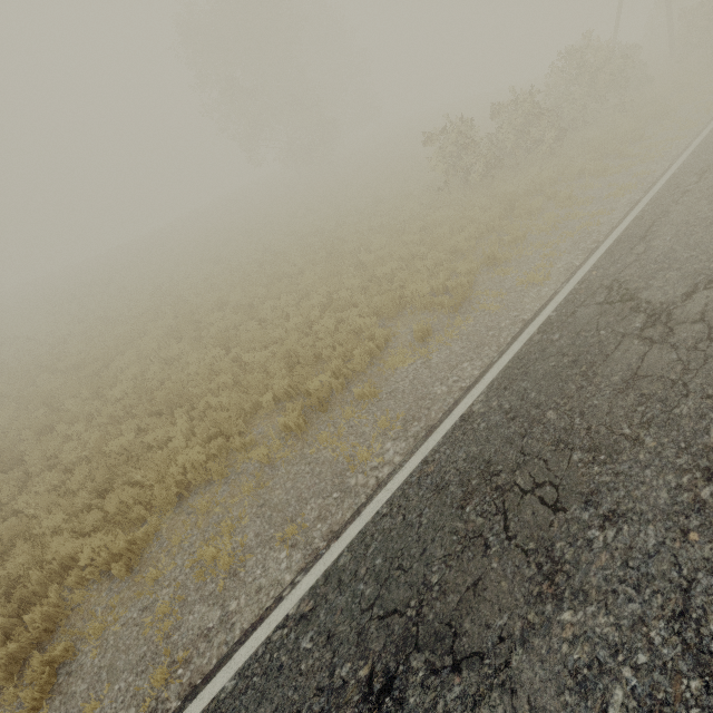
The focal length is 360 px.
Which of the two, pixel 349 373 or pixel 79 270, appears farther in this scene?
pixel 79 270

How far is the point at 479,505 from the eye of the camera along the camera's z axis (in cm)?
440

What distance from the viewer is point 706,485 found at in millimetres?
3738

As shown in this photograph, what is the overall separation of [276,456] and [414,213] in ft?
38.6

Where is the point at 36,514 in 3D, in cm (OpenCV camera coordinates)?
(-663, 326, 738)

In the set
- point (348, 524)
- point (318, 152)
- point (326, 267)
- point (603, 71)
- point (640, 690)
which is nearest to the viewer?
point (640, 690)

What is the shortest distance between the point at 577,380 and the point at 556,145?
15342 mm

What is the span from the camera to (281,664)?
381 centimetres

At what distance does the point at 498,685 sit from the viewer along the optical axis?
10.1 ft

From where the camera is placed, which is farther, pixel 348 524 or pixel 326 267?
pixel 326 267

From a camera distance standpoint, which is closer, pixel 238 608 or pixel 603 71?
pixel 238 608

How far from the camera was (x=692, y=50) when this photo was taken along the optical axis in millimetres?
18938

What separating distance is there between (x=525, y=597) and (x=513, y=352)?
3967 mm

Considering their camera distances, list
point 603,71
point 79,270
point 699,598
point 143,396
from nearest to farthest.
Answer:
point 699,598 < point 143,396 < point 603,71 < point 79,270

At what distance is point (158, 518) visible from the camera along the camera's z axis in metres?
6.30

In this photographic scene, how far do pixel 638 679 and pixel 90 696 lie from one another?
5921mm

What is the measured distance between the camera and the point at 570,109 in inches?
614

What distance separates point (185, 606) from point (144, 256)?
98.0 feet

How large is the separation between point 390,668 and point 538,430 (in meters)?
3.32

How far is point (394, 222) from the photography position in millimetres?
14953

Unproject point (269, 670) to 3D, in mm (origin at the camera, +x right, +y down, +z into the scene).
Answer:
(-934, 3350, 3809)

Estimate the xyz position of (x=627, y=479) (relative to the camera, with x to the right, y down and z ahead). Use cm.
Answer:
(307, 139, 404)
